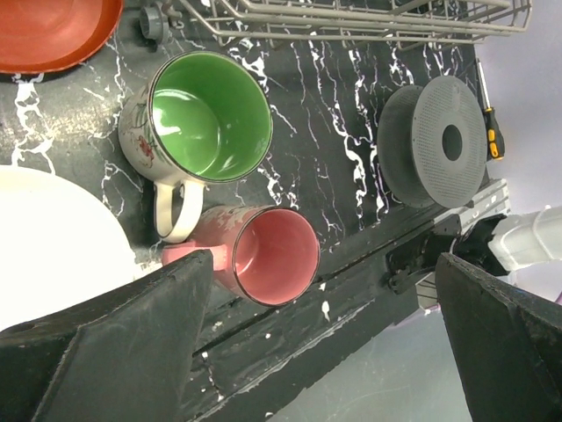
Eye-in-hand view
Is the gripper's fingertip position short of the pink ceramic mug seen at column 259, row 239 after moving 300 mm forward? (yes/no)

No.

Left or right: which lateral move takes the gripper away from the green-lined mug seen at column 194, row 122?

Right.

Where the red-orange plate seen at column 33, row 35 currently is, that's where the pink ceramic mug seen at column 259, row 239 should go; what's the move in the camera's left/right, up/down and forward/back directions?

166 mm left / 173 mm up / 105 mm back.

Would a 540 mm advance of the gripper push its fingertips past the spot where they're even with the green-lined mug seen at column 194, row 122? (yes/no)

Yes.

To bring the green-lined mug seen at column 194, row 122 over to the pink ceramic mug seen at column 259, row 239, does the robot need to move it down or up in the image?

Down.

